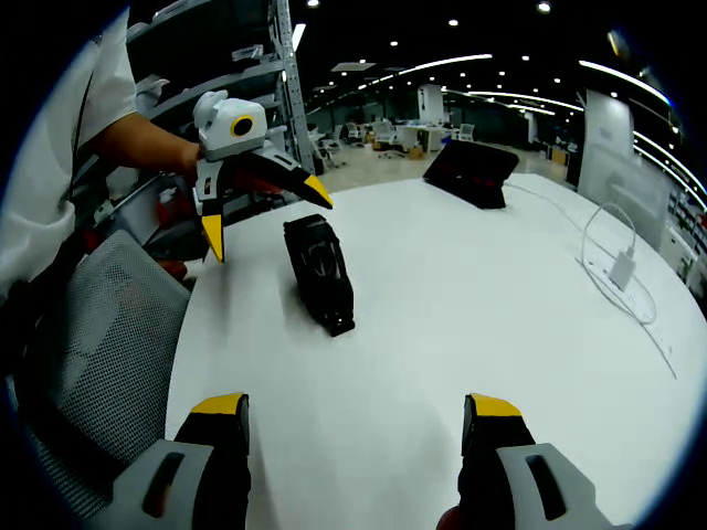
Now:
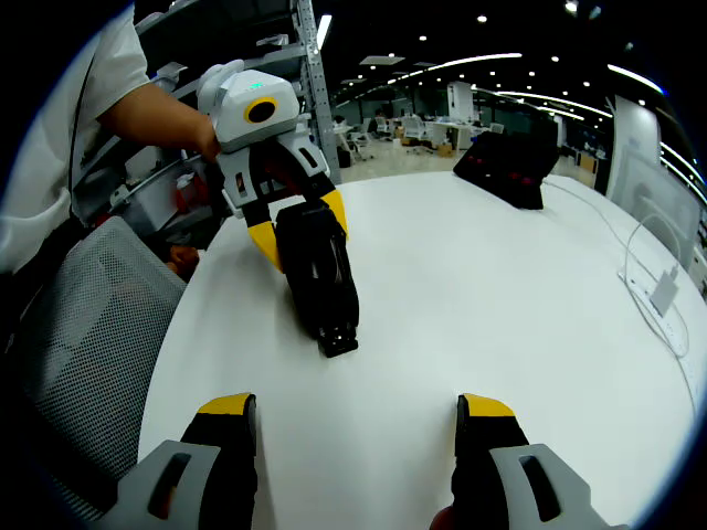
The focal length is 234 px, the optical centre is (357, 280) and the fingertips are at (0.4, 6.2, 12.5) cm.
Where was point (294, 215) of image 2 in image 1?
[299, 228]
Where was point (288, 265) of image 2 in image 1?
[297, 265]
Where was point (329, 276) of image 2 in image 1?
[331, 274]
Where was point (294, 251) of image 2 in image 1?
[302, 254]
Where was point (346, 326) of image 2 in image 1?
[345, 310]
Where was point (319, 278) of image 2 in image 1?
[325, 275]
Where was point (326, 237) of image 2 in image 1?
[327, 241]
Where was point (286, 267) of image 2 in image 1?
[295, 267]
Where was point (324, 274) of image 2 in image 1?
[327, 272]
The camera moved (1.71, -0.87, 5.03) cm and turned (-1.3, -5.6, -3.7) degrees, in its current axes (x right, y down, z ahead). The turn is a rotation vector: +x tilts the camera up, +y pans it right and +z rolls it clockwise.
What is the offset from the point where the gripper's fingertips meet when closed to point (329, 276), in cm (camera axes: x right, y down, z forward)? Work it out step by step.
Match in image 1: (331, 274)
Lens distortion: small
Corrected for the turn = (331, 274) rotated by (1.3, 5.6, 3.7) degrees = (355, 268)
Shift in x = 355 − 329 = 26 px
Pixels from centre = 355 − 357 = -2 px
Depth = (focal length × move right − pixels from centre × move ahead) / shift = (234 × 1.71 − (-2) × 5.03) / 26 = (400.14 − (-10.06)) / 26 = 410.2 / 26 = 15.8 cm
Right of the camera = (x − centre x) × depth / focal length = (329 − 357) × 15.8 / 234 = -1.9 cm
Down from the camera = (y − centre y) × depth / focal length = (276 − 280) × 15.8 / 234 = -0.3 cm
Offset = (right, down, depth) − fingertips = (-1.9, -0.3, 15.8) − (0.4, 6.2, 12.5) = (-2.3, -6.5, 3.3) cm
Is that point where the fingertips would close? no
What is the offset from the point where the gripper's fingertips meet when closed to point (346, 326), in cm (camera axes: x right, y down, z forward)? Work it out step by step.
Match in image 1: (345, 310)
Lens distortion: small
Corrected for the turn = (345, 310) rotated by (1.3, 5.6, 3.7) degrees = (366, 305)
Shift in y = 305 − 326 = -21 px
Pixels from centre = 305 − 280 = 25 px
Depth = (focal length × move down − pixels from centre × move ahead) / shift = (234 × (-0.87) − 25 × 5.03) / (-21) = (-203.58 − 125.75) / (-21) = -329.33 / (-21) = 15.7 cm
Right of the camera = (x − centre x) × depth / focal length = (346 − 357) × 15.7 / 234 = -0.7 cm
Down from the camera = (y − centre y) × depth / focal length = (326 − 280) × 15.7 / 234 = 3.1 cm
Offset = (right, down, depth) − fingertips = (-0.7, 3.1, 15.7) − (0.4, 6.2, 12.5) = (-1.1, -3.1, 3.2) cm
Is that point where the fingertips would close? no
